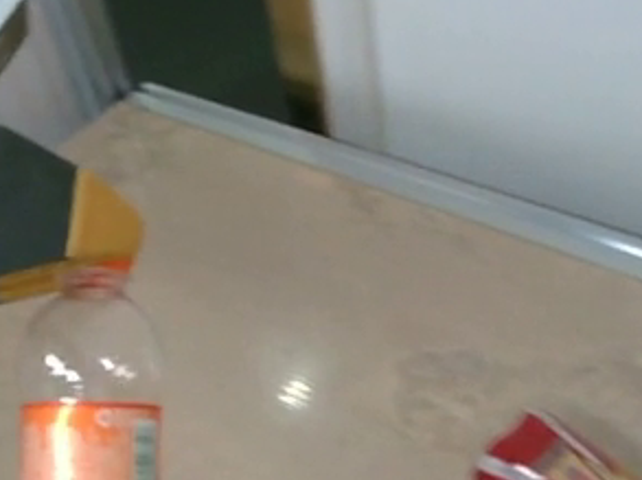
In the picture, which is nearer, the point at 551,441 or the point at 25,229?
the point at 25,229

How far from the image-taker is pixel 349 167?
0.765m

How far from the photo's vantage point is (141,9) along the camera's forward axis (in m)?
2.813

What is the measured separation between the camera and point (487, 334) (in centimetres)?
59.9

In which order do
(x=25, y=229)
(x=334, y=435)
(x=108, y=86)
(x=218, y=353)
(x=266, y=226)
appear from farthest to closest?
(x=108, y=86), (x=266, y=226), (x=218, y=353), (x=334, y=435), (x=25, y=229)

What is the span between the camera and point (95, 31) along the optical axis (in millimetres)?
900

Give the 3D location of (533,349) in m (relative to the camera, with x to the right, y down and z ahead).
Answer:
(0.140, 0.074, 0.584)

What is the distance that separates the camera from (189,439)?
22.14 inches

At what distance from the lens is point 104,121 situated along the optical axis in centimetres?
88.2

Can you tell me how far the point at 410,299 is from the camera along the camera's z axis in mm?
634

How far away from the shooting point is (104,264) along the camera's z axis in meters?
0.345

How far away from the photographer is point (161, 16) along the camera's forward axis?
2.762m

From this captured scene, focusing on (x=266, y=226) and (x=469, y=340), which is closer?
(x=469, y=340)

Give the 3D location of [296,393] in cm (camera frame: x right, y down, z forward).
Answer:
(-1.7, 10.4, 58.1)

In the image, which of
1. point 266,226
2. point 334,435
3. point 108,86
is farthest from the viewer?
point 108,86

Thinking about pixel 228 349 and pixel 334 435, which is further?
pixel 228 349

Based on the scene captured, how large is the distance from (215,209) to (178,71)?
1.823 metres

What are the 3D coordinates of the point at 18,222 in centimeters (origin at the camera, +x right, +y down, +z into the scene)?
(-11.4, -0.7, 32.0)

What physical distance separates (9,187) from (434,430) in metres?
0.324

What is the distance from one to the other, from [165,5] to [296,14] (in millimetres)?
2111

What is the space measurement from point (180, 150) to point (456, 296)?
0.326 metres

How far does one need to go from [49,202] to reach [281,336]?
0.318 m

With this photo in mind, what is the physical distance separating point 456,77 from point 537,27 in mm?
95
